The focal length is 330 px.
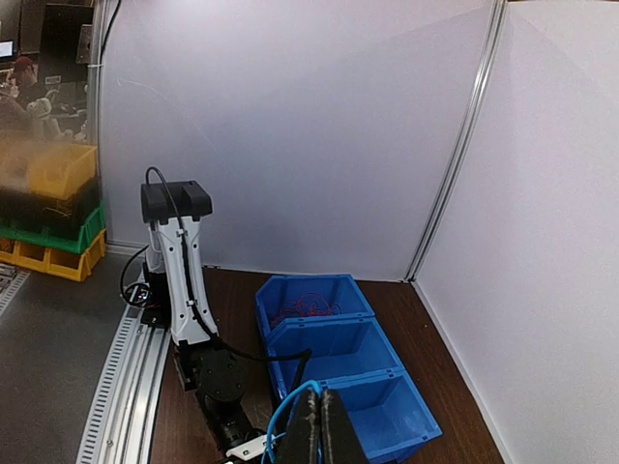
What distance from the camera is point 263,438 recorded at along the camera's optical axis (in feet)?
1.188

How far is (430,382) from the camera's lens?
2.283ft

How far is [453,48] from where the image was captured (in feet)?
2.437

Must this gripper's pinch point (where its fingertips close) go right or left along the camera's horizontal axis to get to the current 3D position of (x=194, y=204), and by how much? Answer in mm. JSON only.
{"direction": "left", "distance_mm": 162}

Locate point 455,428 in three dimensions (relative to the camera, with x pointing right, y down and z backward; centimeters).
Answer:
(30.9, 43.6, -58.3)

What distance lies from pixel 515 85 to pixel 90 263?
118.8 centimetres

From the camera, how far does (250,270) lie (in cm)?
101.2

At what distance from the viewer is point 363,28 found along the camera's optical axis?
69.8 centimetres

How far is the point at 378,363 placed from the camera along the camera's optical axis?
0.651 meters

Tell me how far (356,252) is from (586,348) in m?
0.723

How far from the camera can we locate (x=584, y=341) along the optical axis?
43.9cm

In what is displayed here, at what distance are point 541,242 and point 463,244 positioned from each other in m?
0.277

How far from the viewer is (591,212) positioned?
465 mm

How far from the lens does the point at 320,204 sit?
930 mm

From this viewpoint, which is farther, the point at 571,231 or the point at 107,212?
the point at 107,212

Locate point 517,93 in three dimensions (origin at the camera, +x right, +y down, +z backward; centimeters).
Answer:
(50.8, -34.0, -66.1)

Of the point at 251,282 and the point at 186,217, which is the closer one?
the point at 186,217

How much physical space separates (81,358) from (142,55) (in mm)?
706

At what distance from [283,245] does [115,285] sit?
0.499 metres

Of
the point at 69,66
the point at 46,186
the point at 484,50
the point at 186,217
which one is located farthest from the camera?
the point at 484,50

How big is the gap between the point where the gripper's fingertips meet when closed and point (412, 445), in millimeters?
481

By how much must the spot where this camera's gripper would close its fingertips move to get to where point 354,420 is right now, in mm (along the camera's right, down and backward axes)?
(79, 325, -484)

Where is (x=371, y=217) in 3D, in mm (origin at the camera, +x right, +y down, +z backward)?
(173, -38, -977)

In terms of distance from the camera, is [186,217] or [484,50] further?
[484,50]

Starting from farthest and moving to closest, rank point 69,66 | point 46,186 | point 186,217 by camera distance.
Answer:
point 69,66 → point 46,186 → point 186,217

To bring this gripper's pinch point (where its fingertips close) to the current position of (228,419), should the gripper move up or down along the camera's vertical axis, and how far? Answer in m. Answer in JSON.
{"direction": "down", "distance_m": 0.191}

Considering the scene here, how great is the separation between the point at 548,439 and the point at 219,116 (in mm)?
1048
